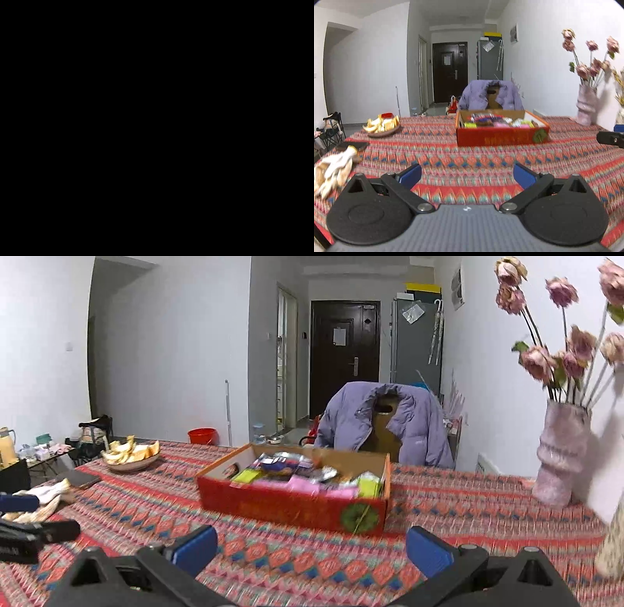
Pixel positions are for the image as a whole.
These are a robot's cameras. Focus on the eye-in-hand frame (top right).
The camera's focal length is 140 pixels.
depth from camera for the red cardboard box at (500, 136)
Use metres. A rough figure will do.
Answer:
Around 0.45 metres
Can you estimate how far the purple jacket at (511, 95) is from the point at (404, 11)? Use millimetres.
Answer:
Around 2741 millimetres
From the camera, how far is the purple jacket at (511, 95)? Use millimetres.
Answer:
Around 1330 millimetres
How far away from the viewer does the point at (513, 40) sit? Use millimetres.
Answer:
Around 2086 millimetres
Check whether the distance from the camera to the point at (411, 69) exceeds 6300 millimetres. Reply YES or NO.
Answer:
NO
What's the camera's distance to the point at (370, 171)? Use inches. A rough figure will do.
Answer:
Around 13 inches
